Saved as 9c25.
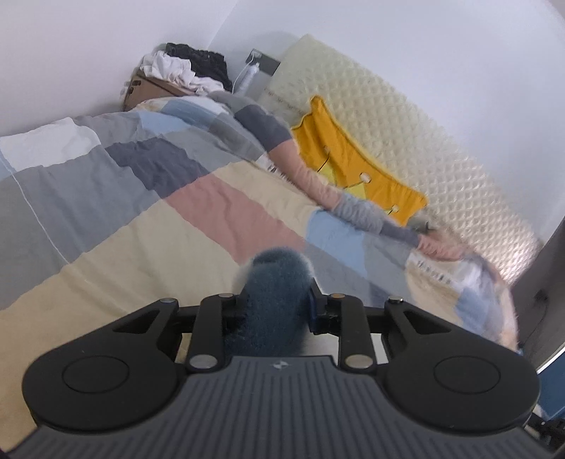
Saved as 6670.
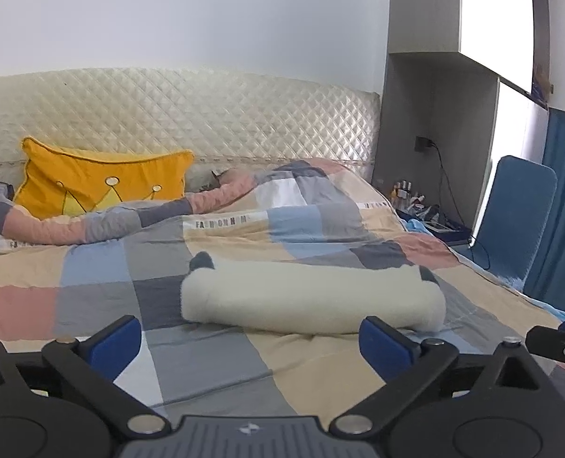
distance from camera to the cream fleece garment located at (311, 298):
0.603 metres
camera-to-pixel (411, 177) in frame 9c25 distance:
1.105 metres
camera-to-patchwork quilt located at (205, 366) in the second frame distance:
0.499 metres
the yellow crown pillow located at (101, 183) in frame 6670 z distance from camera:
1.094 metres
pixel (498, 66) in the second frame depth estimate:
1.354 metres
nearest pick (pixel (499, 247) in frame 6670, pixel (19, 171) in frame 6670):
Pixel (19, 171) in frame 6670
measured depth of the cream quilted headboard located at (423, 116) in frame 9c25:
1.018 metres
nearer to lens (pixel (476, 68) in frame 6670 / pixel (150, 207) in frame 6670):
Pixel (150, 207) in frame 6670
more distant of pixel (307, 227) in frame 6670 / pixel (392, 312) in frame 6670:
Pixel (307, 227) in frame 6670
